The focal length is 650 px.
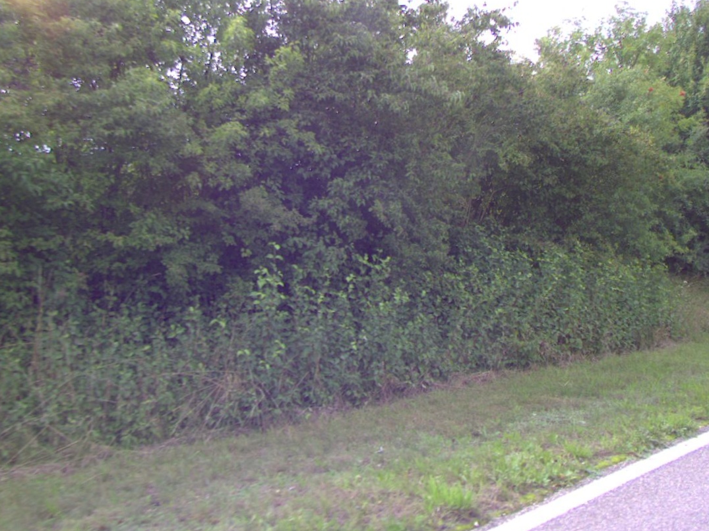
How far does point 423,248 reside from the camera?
9083mm

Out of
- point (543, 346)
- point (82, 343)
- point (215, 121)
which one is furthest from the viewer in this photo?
point (543, 346)

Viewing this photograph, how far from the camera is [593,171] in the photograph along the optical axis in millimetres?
12866

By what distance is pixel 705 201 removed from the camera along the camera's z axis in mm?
16167

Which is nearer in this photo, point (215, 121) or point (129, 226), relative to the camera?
point (129, 226)

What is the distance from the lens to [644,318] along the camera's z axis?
10.9 m

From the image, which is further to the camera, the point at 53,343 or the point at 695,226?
the point at 695,226

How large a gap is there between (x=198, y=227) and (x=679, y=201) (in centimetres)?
1150

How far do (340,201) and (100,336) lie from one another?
298 centimetres

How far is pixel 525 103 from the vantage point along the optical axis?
30.5 feet

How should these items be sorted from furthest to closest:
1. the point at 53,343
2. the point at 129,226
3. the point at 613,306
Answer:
the point at 613,306
the point at 129,226
the point at 53,343

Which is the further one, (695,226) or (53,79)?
(695,226)

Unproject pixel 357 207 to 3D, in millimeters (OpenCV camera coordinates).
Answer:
(10, -678, 7958)

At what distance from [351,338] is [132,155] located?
10.1 feet

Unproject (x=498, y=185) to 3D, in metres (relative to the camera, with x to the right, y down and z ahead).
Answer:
(2.60, -1.42, 12.42)

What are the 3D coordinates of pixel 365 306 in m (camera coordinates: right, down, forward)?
(0.10, 0.42, 7.12)

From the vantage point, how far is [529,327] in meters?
8.91

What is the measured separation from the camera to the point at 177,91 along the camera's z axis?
6106 millimetres

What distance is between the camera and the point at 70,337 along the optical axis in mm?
6088

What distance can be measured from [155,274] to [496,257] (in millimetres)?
5685

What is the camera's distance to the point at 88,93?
5607 millimetres

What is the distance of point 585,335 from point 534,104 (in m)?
3.18

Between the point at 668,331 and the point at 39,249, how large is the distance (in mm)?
9448
